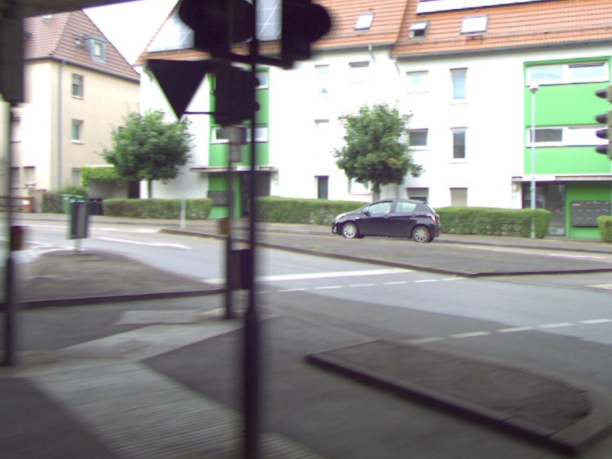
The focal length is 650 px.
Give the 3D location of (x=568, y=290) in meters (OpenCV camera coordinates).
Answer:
(4.18, 0.93, 10.64)

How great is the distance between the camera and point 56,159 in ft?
131

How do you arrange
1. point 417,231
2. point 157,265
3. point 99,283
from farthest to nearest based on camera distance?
point 417,231, point 157,265, point 99,283

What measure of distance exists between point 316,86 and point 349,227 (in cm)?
1250

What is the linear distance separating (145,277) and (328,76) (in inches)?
984

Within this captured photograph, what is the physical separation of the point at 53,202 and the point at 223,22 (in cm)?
3561

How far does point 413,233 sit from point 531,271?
9.79 m

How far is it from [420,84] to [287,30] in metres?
29.5

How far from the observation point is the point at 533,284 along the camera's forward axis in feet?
36.1

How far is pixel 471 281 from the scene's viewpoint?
11.2 m

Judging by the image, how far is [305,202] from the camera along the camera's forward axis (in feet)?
96.7

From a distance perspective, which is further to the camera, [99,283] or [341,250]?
[341,250]

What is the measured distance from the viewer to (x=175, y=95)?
7648 millimetres

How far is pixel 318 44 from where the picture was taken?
11.9 feet

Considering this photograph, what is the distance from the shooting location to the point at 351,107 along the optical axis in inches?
1283

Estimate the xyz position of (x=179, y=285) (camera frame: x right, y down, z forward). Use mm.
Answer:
(-1835, 766, 9415)

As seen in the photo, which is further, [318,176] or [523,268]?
[318,176]

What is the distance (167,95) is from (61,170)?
35560mm

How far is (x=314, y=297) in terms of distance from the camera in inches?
367

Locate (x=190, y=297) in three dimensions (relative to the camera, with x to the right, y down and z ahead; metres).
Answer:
(-1.58, 0.89, 8.93)

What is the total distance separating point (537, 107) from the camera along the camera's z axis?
87.5 feet

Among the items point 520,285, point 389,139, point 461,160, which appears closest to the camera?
point 520,285

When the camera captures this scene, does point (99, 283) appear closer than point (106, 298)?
No
